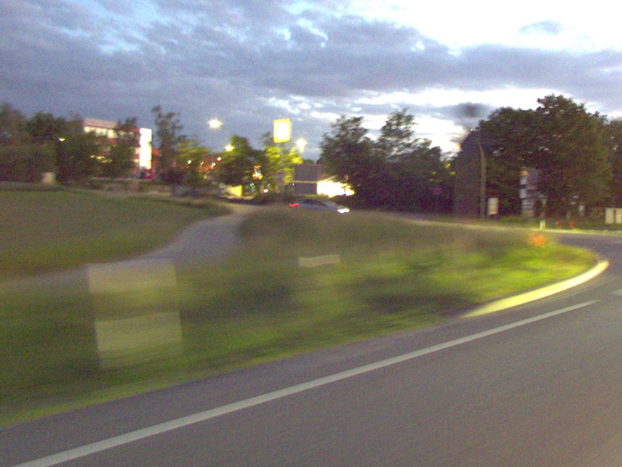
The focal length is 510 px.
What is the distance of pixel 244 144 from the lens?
57.2 m

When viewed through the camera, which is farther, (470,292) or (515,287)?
(515,287)

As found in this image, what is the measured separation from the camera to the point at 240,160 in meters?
57.4

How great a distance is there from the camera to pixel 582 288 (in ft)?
32.0

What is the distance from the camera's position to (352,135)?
6344 cm

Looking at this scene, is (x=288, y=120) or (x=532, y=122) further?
(x=288, y=120)

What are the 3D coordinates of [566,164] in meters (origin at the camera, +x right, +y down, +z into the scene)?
(27.49, -7.12, 53.29)

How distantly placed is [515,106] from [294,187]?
101 ft

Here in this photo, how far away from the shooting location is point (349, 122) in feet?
205

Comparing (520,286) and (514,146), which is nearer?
(520,286)

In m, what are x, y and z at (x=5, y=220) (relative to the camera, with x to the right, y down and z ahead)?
(-14.25, -0.62, 24.42)

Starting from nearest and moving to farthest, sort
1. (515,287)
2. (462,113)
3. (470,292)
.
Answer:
(470,292) < (515,287) < (462,113)

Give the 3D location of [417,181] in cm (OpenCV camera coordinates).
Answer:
(1388, -656, 6562)

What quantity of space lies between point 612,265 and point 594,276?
324cm

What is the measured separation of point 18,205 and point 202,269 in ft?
98.3

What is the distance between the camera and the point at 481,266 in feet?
38.7

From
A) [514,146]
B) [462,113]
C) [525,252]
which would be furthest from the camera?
[514,146]

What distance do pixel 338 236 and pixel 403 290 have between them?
13.1m

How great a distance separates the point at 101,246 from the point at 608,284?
43.9 feet

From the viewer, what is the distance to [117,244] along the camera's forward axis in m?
16.4

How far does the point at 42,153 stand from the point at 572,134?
65288 millimetres

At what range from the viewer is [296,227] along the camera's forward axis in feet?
80.0

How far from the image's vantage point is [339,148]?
2440 inches
